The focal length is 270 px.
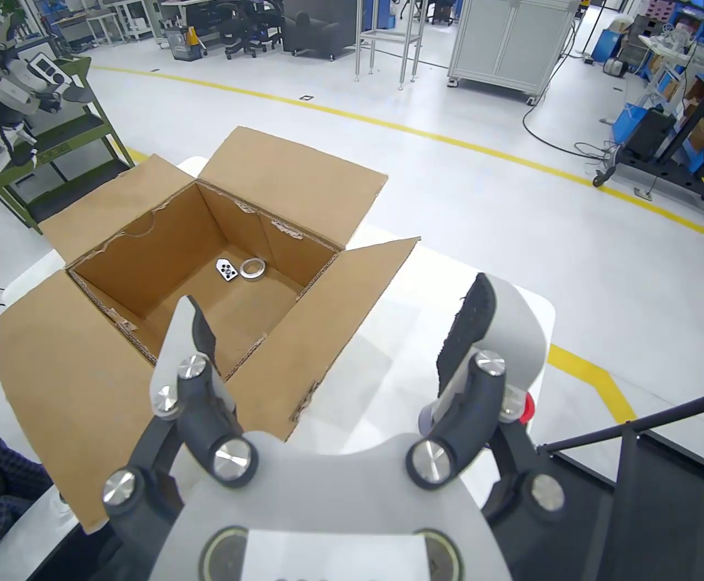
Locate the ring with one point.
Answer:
(254, 267)

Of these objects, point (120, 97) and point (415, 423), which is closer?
point (415, 423)

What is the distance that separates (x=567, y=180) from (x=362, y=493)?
7.802 ft

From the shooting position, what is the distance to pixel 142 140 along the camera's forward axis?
7.050 feet

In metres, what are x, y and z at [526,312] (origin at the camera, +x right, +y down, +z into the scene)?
(0.058, 0.010, 0.080)

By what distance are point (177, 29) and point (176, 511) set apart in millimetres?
4933

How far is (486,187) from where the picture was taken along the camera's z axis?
1661mm

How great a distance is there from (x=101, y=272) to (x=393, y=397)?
0.471 metres

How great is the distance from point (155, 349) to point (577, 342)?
4.641 ft

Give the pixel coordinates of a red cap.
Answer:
(528,410)

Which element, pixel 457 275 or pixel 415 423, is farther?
pixel 457 275

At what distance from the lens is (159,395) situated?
79 millimetres

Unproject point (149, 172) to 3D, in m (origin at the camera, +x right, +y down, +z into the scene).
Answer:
(-0.333, -0.189, 0.447)

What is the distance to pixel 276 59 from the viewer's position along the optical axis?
3335 millimetres

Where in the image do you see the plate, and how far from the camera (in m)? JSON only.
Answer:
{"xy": [227, 269], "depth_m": 0.511}

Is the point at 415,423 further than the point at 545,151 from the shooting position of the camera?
No

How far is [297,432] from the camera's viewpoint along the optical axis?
1.198 ft

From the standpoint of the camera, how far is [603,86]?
2831 mm

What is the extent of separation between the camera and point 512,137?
2046 millimetres

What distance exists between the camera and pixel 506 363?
7.8cm
